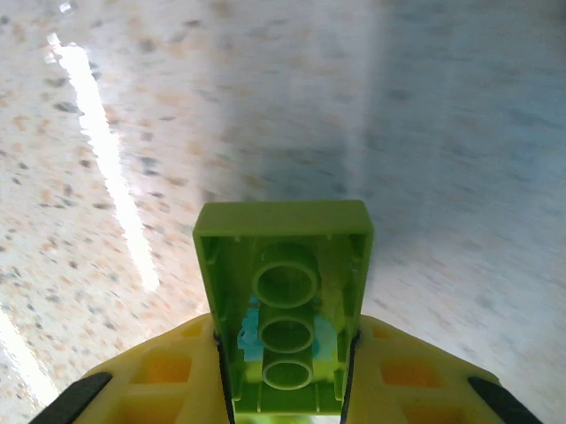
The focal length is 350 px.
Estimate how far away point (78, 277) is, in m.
0.10
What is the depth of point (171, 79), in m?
0.08
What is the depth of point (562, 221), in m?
0.11
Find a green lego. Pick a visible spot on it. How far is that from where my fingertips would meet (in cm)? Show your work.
Where the fingertips would meet: pixel (287, 337), depth ≈ 9.3 cm
Green lego: pixel (284, 264), depth ≈ 6.9 cm
Ahead = object depth - fingertip depth = 6.9 - 9.3 = -2.4 cm
Right of the fingertips ≈ -0.1 cm
Down from the fingertips ≈ -2.4 cm
Total distance = √(ahead² + right² + down²) = √((-2.4)² + (-0.1)² + (-2.4)²) = 3.4 cm
